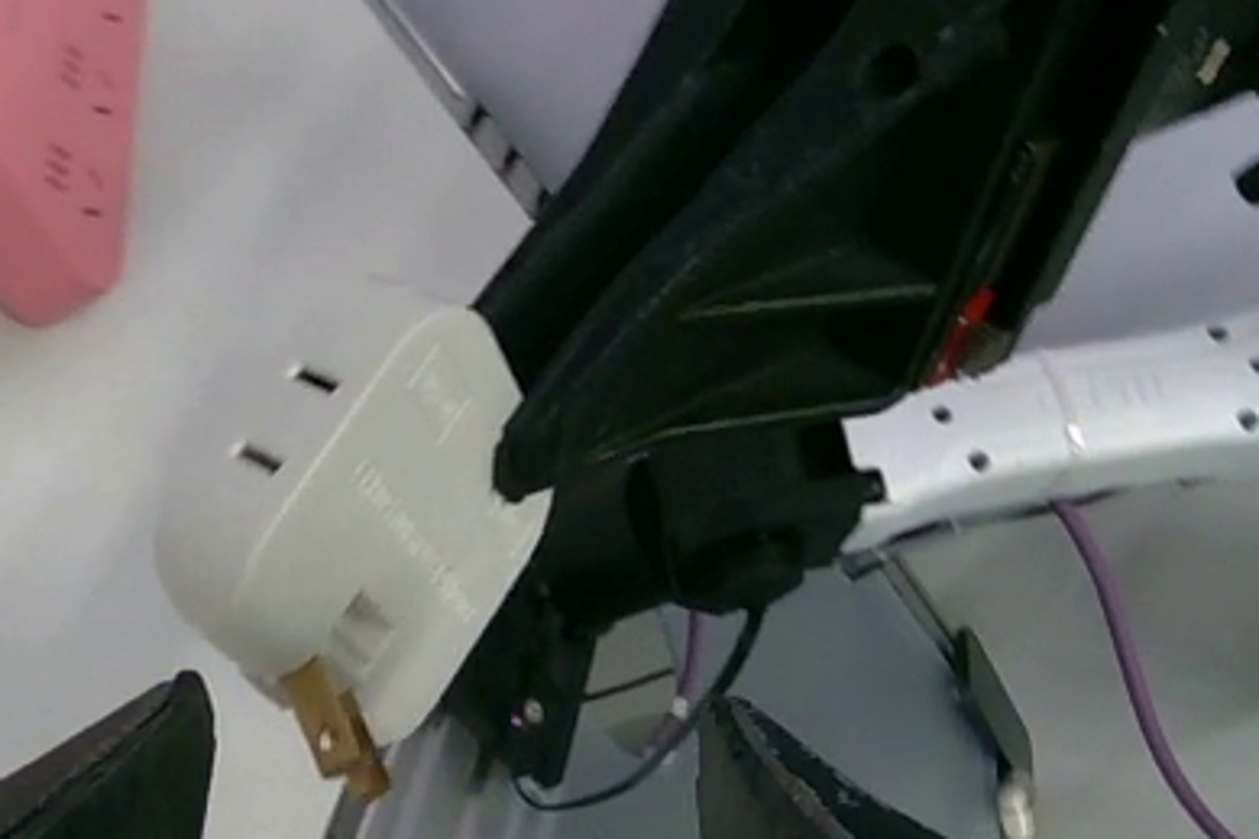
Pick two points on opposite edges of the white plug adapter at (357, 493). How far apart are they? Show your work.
True span: about 5.4 cm
Edge pixels: (262, 683), (449, 310)
Span in pixels = sqrt((449 - 262)^2 + (683 - 310)^2) = 417 px
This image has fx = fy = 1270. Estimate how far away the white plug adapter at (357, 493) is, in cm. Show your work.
Distance = focal length * true span / span in pixels = 1270 * 5.4 / 417 = 16.4 cm
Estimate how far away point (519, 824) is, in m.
0.500
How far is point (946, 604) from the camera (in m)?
0.995
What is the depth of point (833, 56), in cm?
17.7
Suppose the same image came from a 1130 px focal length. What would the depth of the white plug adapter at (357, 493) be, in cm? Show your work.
Distance = focal length * true span / span in pixels = 1130 * 5.4 / 417 = 14.6 cm
